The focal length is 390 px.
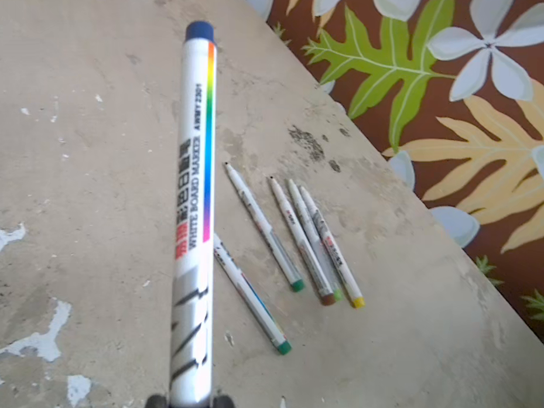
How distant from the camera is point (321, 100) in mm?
623

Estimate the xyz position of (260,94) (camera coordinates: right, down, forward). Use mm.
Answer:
(-19, -134, 520)

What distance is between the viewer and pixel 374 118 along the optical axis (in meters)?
0.71

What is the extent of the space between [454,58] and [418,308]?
35.6cm

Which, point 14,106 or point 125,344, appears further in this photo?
point 14,106

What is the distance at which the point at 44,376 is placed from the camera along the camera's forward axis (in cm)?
19.2

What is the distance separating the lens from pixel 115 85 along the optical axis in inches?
14.02

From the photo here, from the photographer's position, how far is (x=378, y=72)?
688mm

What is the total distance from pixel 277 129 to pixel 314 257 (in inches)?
6.95

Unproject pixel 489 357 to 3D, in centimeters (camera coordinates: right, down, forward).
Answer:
(22.7, 15.5, 49.1)

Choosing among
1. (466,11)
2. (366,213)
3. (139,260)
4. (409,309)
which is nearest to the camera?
(139,260)

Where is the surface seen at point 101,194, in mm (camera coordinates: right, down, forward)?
(-129, -7, 278)

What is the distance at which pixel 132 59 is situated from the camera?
397 mm

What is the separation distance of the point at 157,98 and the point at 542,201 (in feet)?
1.74

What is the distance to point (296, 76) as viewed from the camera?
24.56 inches

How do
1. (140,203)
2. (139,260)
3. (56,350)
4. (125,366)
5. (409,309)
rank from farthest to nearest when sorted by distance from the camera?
(409,309) → (140,203) → (139,260) → (125,366) → (56,350)

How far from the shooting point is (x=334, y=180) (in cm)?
50.6

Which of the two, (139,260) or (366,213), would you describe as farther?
(366,213)

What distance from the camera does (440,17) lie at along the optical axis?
0.62m

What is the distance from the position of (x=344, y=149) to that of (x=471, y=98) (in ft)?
0.66

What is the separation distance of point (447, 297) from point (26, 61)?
501 mm

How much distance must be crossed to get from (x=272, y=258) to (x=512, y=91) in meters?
0.44

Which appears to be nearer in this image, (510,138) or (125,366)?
(125,366)
